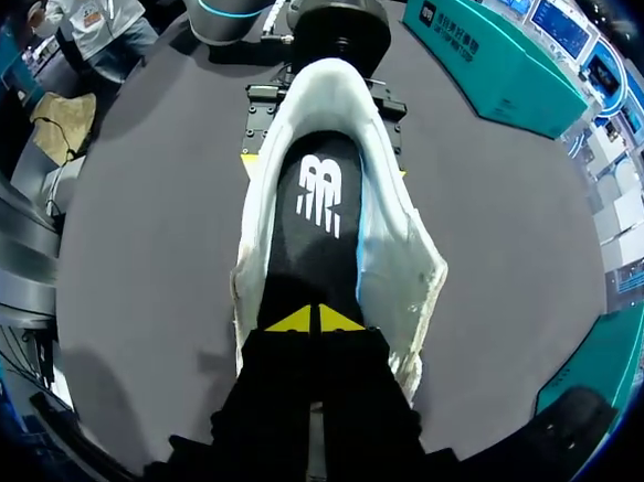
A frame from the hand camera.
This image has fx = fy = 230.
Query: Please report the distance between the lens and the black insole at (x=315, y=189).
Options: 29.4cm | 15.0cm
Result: 15.0cm
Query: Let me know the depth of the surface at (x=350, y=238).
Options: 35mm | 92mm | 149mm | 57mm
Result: 149mm
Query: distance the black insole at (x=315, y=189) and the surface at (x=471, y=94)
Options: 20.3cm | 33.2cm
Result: 33.2cm
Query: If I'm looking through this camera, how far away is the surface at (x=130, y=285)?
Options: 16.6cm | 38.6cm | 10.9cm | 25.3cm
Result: 16.6cm
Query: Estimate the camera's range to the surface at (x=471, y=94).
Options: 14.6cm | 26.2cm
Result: 26.2cm
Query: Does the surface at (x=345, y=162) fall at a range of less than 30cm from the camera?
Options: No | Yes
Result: Yes
